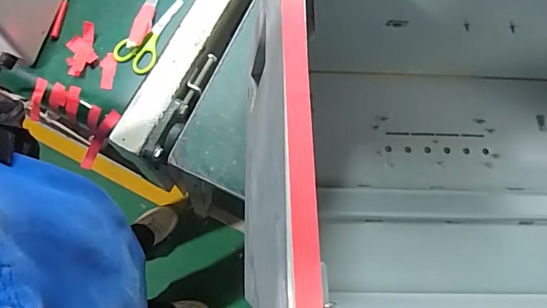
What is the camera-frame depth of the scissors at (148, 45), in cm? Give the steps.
Edge pixels: (181, 0), (134, 73)
Real size across the view ≈ 12.8 cm
Apparent size = sqrt((181 - 134)^2 + (73 - 0)^2) = 87 px
Focal length ≈ 430 px
Depth = focal length * real size / apparent size = 430 * 12.8 / 87 = 63.3 cm
